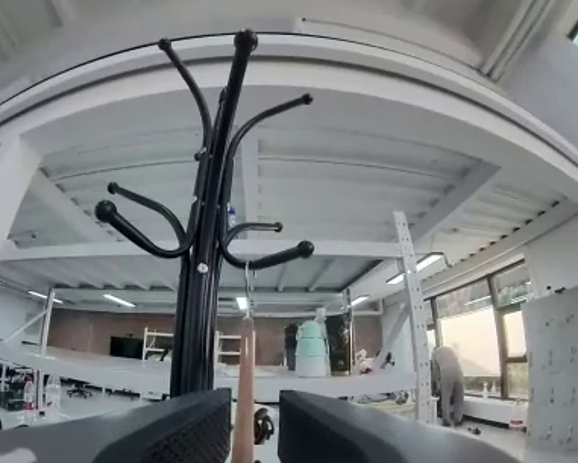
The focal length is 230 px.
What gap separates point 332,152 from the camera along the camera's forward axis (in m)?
1.748

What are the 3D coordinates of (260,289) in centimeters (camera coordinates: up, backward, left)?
(-31.2, -121.6, 15.6)

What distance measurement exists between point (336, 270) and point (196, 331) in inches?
32.30

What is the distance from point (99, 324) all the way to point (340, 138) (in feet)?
17.958

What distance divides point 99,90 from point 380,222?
2705 millimetres

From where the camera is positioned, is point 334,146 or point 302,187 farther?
point 302,187

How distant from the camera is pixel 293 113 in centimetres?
115.3

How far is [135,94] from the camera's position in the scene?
94.2cm

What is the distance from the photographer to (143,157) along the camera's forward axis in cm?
159.0

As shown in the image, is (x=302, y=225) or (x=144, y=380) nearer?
(x=144, y=380)

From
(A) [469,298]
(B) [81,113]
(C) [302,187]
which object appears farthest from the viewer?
(A) [469,298]

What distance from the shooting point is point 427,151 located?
1713 millimetres

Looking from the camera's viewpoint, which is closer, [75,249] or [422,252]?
[75,249]

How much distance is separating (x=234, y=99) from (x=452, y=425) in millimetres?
4651

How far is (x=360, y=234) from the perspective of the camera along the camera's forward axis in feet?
9.216

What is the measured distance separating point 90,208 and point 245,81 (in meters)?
2.193

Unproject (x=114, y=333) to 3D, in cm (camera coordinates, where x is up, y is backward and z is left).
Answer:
(-198.5, -364.0, 362.9)

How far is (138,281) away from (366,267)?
3.600 ft

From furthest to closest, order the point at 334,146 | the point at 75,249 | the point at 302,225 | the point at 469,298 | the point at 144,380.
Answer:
the point at 469,298, the point at 302,225, the point at 334,146, the point at 75,249, the point at 144,380

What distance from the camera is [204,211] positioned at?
279 millimetres

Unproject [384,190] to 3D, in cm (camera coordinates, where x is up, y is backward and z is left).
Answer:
(39.3, -210.5, -87.8)

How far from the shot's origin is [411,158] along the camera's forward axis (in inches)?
70.51

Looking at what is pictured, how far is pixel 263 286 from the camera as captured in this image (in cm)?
118.8
